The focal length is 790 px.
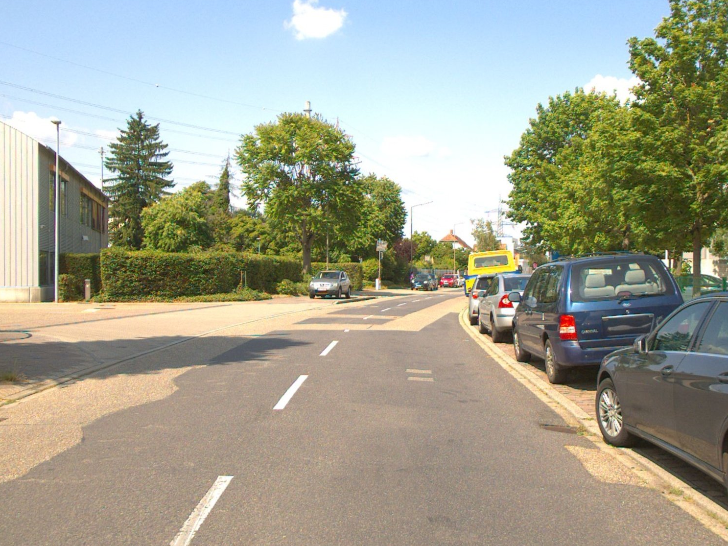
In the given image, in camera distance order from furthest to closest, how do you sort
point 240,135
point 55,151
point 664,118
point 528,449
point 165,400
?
point 240,135 > point 55,151 > point 664,118 > point 165,400 > point 528,449

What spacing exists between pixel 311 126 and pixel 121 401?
4606 centimetres

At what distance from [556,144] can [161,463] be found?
46032mm

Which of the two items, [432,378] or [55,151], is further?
[55,151]

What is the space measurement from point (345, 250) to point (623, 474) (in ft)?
223

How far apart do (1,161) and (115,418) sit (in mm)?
33063

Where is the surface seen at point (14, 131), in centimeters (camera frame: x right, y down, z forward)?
(-1653, -638, 3727)

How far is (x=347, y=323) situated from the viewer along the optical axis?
22.7 meters

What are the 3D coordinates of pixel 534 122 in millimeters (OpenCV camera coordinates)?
(11000, -9271, 51044)

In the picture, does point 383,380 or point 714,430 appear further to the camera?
point 383,380

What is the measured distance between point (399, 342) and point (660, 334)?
9982 mm

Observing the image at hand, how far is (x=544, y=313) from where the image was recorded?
38.2 ft

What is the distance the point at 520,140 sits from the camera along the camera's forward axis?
168ft

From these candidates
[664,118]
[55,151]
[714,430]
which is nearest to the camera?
[714,430]

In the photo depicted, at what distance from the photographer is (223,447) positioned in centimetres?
665

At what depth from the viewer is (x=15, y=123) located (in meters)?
37.3

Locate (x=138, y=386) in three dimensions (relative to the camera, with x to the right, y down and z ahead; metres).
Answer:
(-3.00, 1.44, 10.52)

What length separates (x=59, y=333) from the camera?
60.4ft

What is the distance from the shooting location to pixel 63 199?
45.5 meters

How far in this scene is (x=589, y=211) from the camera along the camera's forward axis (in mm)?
34027

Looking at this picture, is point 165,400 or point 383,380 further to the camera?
point 383,380

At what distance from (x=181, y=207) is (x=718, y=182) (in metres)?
61.5

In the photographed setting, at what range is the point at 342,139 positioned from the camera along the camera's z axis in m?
55.3
